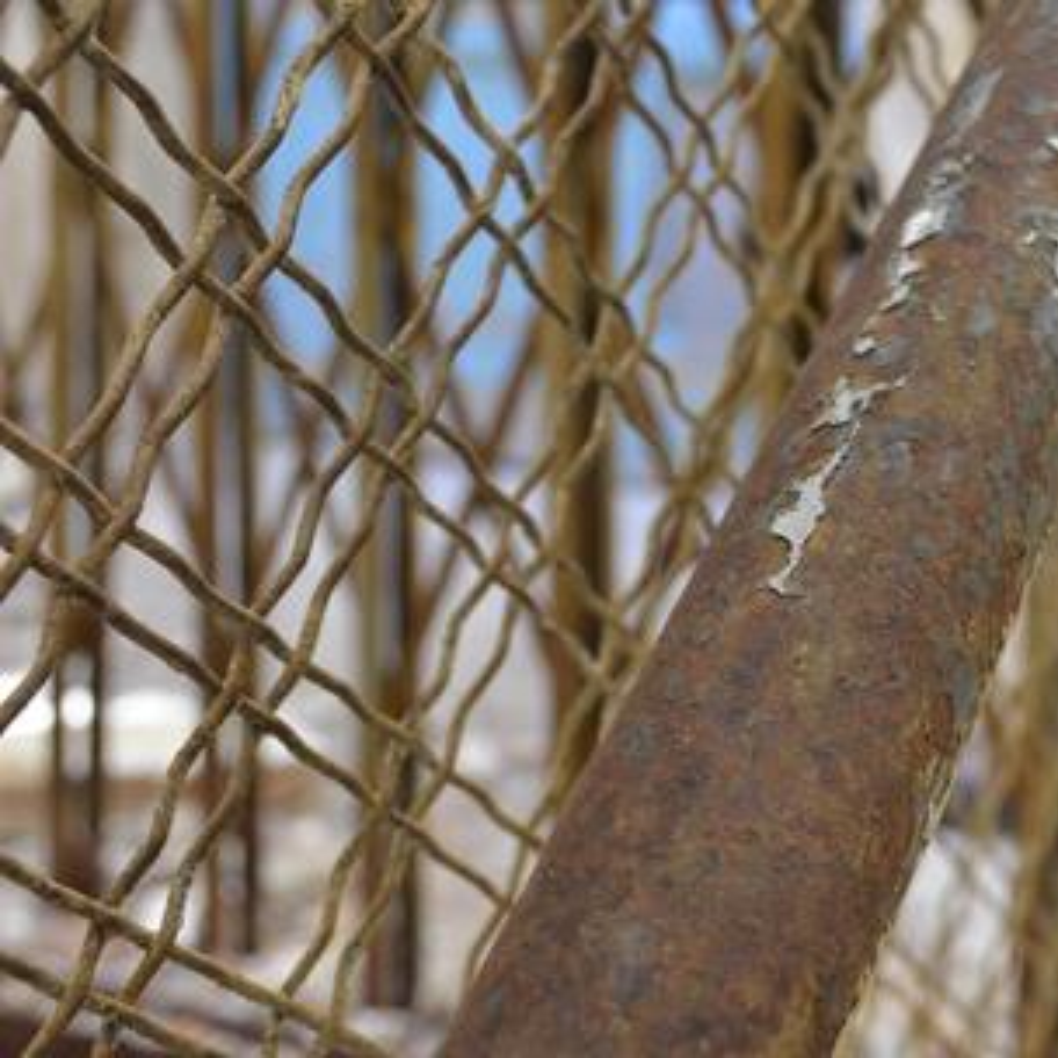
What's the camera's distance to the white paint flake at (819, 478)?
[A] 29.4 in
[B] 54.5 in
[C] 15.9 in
[C]
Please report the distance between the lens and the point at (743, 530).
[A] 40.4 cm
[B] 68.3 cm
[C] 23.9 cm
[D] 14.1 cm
[A]
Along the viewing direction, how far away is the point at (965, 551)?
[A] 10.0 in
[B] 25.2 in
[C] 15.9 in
[C]
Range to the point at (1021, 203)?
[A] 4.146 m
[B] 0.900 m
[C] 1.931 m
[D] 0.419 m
[D]
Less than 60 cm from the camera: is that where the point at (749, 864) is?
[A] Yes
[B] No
[A]
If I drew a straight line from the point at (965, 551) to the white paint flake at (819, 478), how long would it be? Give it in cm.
2.1 cm
